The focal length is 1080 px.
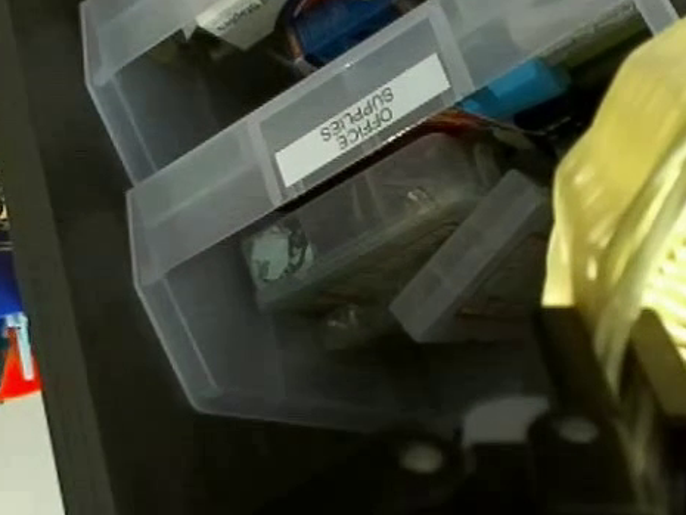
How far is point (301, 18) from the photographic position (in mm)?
615

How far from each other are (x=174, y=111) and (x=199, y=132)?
0.019 meters

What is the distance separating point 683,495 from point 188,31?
51.4 centimetres

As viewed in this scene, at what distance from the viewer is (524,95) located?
0.506m

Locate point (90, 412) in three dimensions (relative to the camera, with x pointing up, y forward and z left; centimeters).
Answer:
(-6.6, 46.3, 10.6)

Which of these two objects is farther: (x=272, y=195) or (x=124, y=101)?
(x=124, y=101)

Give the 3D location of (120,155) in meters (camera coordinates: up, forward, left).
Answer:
(0.052, 0.556, 0.112)

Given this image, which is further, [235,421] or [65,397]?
[235,421]

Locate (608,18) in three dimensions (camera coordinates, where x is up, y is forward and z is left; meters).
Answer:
(0.100, 0.449, -0.112)

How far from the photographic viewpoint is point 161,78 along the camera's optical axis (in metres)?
0.603

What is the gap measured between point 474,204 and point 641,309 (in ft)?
1.185

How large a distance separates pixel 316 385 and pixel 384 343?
5.9 cm

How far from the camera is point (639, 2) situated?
0.423m

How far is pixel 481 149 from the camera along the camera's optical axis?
537 mm

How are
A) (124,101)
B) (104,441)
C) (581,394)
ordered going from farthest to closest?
(124,101)
(104,441)
(581,394)

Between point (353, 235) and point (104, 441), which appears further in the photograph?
point (353, 235)

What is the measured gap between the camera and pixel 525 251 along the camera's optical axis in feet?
1.751

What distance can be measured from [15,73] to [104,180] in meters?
0.067

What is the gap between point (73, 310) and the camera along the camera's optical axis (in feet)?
1.583

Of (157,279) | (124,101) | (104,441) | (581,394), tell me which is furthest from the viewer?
(124,101)

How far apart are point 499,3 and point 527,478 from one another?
14.39 inches

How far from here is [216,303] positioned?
54.0 centimetres

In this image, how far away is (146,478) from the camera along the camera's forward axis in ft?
1.535
